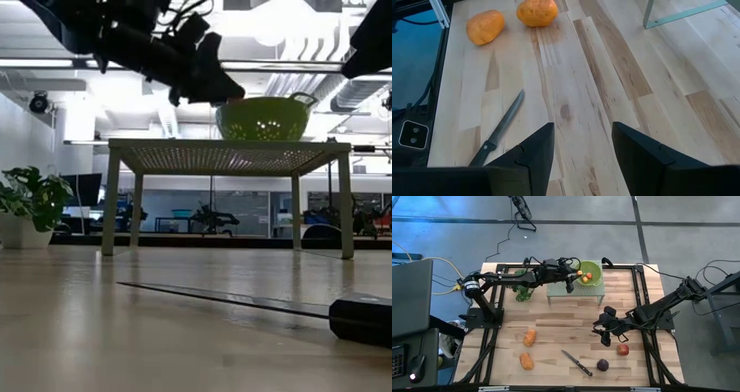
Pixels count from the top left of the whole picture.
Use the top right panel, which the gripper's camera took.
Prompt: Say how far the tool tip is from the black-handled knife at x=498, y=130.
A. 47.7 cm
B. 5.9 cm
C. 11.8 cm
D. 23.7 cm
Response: D

